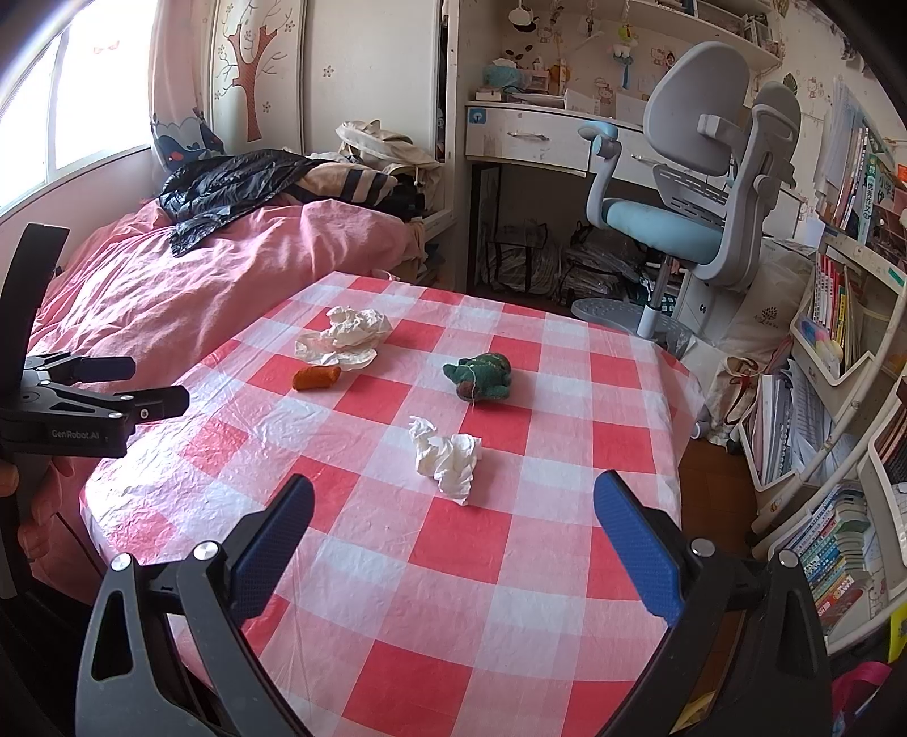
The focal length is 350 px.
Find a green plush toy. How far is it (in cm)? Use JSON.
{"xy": [483, 377], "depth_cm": 30.2}
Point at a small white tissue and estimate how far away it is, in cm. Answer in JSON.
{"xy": [445, 459], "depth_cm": 24.0}
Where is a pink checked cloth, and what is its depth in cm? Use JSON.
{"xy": [420, 615], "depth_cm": 16.8}
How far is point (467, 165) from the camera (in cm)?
107.1
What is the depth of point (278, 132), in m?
1.038
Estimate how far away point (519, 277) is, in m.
1.400
